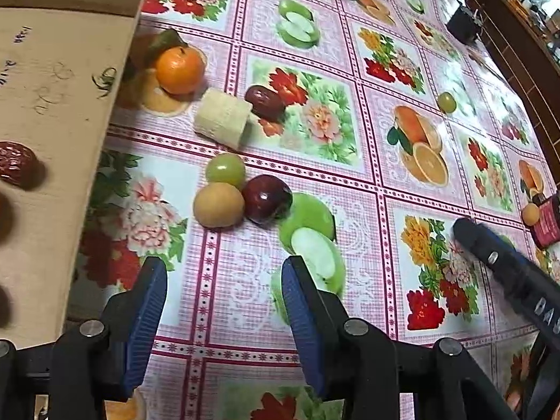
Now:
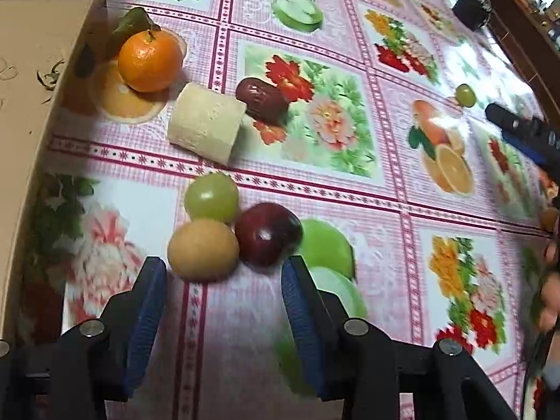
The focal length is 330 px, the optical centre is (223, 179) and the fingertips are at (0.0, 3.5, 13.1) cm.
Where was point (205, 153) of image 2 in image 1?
[220, 140]
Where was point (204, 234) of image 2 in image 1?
[219, 194]
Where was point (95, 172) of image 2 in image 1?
[138, 150]
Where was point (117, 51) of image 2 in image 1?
[154, 62]
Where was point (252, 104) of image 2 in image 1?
[257, 105]
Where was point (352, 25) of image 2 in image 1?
[345, 42]
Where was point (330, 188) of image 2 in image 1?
[317, 171]
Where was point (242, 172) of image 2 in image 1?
[248, 155]
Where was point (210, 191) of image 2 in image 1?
[224, 165]
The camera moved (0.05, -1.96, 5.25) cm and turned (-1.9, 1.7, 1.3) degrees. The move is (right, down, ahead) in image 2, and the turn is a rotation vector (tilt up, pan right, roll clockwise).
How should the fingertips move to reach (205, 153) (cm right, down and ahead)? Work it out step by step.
In image 1: (220, 140)
Lens distortion: small
With the camera's turn undone = (220, 140) rotated by (1.9, -1.7, -1.3) degrees = (209, 129)
Parallax in y = 129 − 153 = -24 px
Pixels from centre = 129 − 179 = -50 px
Depth = (focal length × move down − pixels from centre × move ahead) / parallax = (330 × (-1.96) − (-50) × 5.25) / (-24) = (-646.8 − (-262.5)) / (-24) = -384.3 / (-24) = 16.0 cm
Right of the camera = (x − centre x) × depth / focal length = (205 − 223) × 16.0 / 330 = -0.9 cm
Down from the camera = (y − centre y) × depth / focal length = (153 − 179) × 16.0 / 330 = -1.3 cm
From the fingertips = (right, down, depth) − fingertips = (-0.9, -1.3, 16.0) − (0.0, 3.5, 13.1) = (-0.9, -4.8, 2.9) cm
Is that point where the fingertips would close? no
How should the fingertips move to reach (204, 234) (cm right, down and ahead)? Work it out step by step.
In image 1: (219, 194)
Lens distortion: small
With the camera's turn undone = (219, 194) rotated by (1.9, -1.7, -1.3) degrees = (209, 183)
Parallax in y = 183 − 234 = -51 px
Pixels from centre = 183 − 179 = 4 px
Depth = (focal length × move down − pixels from centre × move ahead) / parallax = (330 × (-1.96) − 4 × 5.25) / (-51) = (-646.8 − 21) / (-51) = -667.8 / (-51) = 13.1 cm
Right of the camera = (x − centre x) × depth / focal length = (204 − 223) × 13.1 / 330 = -0.8 cm
Down from the camera = (y − centre y) × depth / focal length = (234 − 179) × 13.1 / 330 = 2.2 cm
From the fingertips = (right, down, depth) − fingertips = (-0.8, 2.2, 13.1) − (0.0, 3.5, 13.1) = (-0.8, -1.3, 0.0) cm
Is that point where the fingertips would close? maybe
